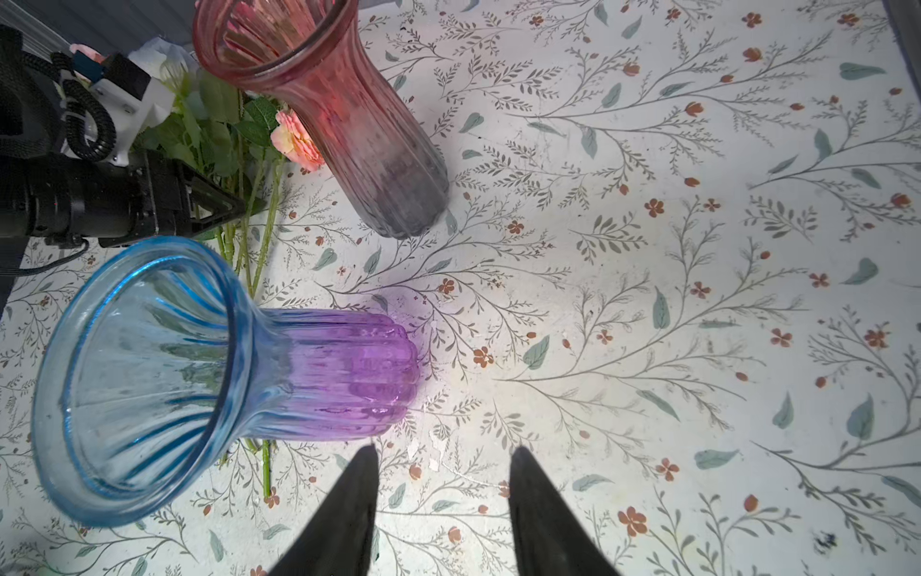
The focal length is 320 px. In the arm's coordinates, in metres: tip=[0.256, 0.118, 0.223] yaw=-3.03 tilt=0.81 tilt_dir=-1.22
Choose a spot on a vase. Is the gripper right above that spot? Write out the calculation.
Vase: pixel (289, 30)
Going straight down, the gripper lands at: (498, 414)
Error right in the picture ≈ -0.103 m
Error up in the picture ≈ 0.226 m
Picture right, in the arm's axes = (cos(yaw), sin(yaw)) = (cos(-3.03), sin(-3.03)) = (-0.994, -0.111)
Picture up, in the arm's axes = (-sin(yaw), cos(yaw)) = (0.111, -0.994)
Move = error right * picture right + error up * picture up = -0.103 * (-0.994, -0.111) + 0.226 * (0.111, -0.994) = (0.127, -0.213) m
Target = tip + move = (0.256, 0.118) + (0.127, -0.213) = (0.383, -0.095) m
Length of the move = sqrt(0.127^2 + (-0.213)^2) = 0.248 m
Lined up (within 0.02 m)? 0.248 >= 0.02, so no
